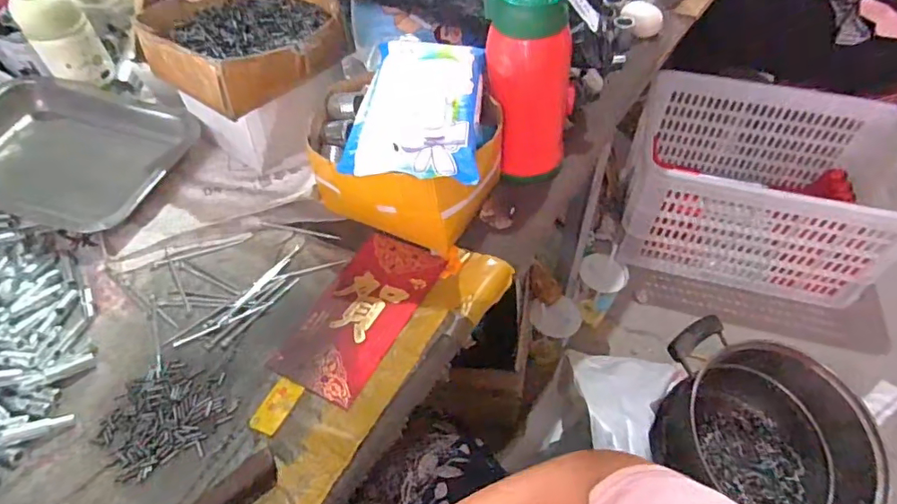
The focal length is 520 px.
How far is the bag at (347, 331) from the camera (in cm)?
46.8
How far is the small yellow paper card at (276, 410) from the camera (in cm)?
41.1
